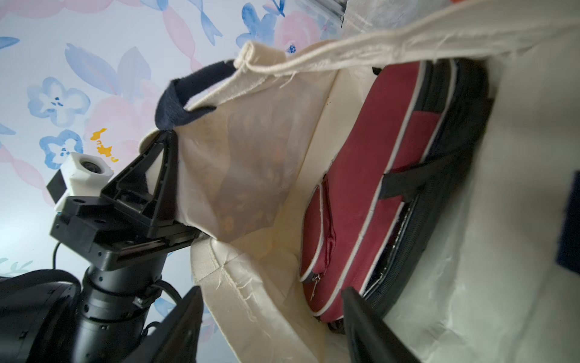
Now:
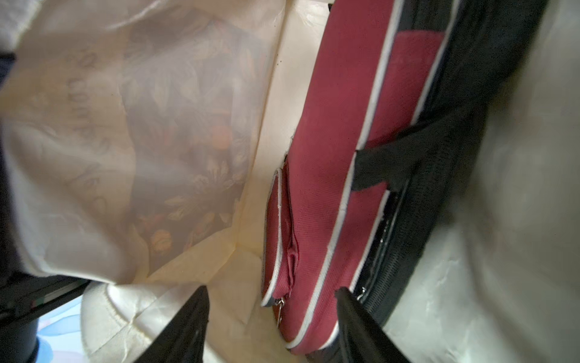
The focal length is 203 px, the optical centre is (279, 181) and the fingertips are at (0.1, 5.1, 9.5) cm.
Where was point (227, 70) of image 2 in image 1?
[291, 107]
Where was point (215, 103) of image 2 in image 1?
[279, 130]
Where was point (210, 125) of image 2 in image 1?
[273, 145]
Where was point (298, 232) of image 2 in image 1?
[336, 226]
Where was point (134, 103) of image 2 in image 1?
[233, 126]
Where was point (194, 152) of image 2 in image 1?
[260, 163]
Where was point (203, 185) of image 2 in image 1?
[262, 188]
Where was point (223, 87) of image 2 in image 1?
[286, 119]
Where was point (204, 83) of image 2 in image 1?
[275, 116]
